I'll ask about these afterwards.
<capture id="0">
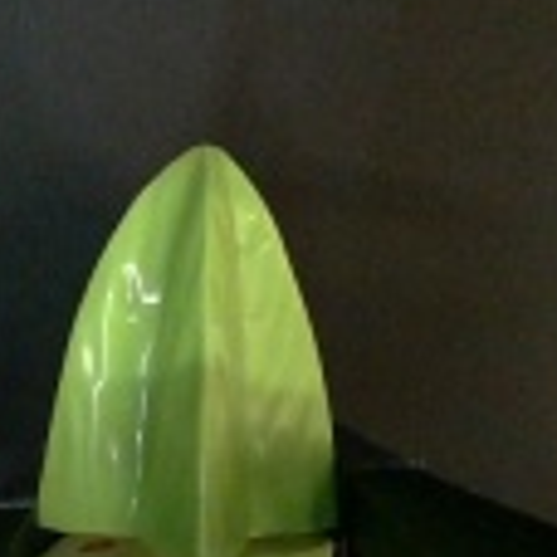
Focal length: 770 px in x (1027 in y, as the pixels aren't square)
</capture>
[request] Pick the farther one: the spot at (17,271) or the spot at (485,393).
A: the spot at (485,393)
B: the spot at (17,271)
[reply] A
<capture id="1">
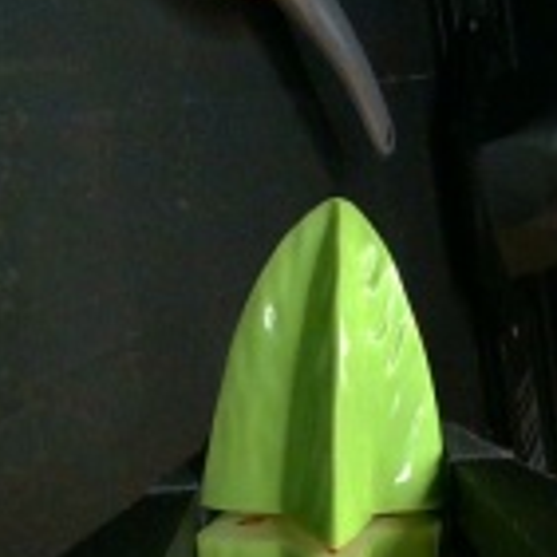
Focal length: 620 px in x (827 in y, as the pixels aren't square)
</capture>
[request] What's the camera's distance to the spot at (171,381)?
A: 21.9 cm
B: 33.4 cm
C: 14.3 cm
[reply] A
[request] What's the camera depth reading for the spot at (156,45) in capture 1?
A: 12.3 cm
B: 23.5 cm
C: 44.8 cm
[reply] B
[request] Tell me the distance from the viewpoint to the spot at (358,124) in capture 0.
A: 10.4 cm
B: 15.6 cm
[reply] B
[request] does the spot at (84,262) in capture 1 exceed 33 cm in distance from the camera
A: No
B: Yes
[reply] A
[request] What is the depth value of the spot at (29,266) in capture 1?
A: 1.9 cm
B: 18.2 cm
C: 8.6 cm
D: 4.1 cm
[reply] B
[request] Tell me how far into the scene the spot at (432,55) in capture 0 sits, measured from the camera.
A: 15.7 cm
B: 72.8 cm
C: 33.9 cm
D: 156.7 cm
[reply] A
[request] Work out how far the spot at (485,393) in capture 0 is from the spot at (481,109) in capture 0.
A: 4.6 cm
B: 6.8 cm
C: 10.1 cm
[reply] A
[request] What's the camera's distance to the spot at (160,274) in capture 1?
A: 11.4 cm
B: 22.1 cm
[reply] B
